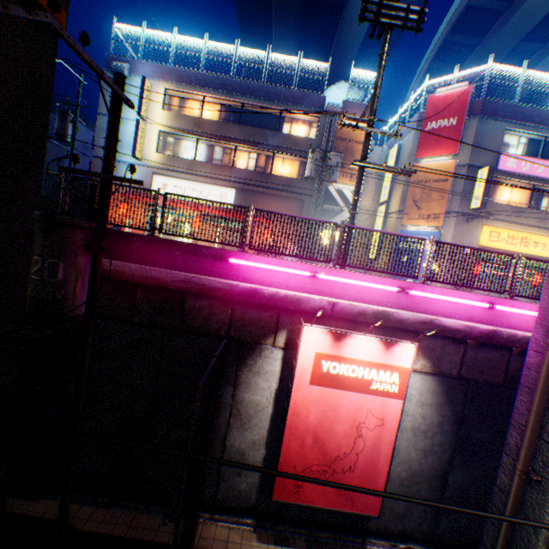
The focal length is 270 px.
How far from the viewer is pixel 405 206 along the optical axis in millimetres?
19594

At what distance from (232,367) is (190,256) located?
3.10m

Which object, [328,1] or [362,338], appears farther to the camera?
[328,1]

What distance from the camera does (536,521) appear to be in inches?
86.1

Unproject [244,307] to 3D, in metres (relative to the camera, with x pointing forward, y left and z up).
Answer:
(6.92, 0.75, -0.83)

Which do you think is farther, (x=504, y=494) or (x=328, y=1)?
(x=328, y=1)

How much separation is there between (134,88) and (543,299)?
81.6ft

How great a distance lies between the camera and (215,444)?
7.23m

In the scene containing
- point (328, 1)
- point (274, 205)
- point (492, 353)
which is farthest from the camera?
point (328, 1)

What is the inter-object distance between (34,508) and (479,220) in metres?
23.8

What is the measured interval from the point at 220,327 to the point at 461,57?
38686 mm

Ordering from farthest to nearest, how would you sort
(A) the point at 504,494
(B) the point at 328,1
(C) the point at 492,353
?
(B) the point at 328,1 > (C) the point at 492,353 > (A) the point at 504,494

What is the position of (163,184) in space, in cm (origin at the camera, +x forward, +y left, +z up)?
(2017, 816, 659)

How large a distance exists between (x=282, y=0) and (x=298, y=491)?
1412 inches

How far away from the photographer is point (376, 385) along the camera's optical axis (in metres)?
6.44

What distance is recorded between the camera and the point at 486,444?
7281mm

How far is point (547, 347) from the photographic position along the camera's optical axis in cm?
526

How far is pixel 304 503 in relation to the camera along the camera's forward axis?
262 inches

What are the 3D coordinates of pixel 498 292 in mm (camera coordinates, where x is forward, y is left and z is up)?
(7797, -6372, -524)

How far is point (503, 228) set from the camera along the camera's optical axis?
17.8 metres

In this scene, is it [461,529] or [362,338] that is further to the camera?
[461,529]

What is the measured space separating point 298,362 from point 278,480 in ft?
9.71

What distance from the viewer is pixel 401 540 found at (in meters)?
7.42
